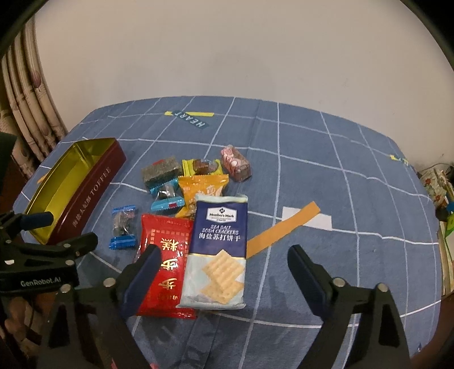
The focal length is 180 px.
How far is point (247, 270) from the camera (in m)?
0.176
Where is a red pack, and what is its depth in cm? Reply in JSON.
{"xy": [170, 233], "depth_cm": 17.3}
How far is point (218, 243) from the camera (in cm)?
15.8
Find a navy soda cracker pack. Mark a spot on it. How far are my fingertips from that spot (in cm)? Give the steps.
Where the fingertips would meet: at (225, 244), depth ≈ 12.9 cm
Navy soda cracker pack: at (213, 285), depth ≈ 13.6 cm
Forward = object depth - fingertip depth = 13.6 - 12.9 = 0.7 cm
Right of the fingertips ≈ -1.0 cm
Down from the fingertips ≈ 3.9 cm
Distance = sqrt(forward^2 + right^2 + down^2) = sqrt(0.7^2 + (-1.0)^2 + 3.9^2) = 4.1 cm
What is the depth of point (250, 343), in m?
0.125
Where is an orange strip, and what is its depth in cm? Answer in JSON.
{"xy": [284, 227], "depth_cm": 20.4}
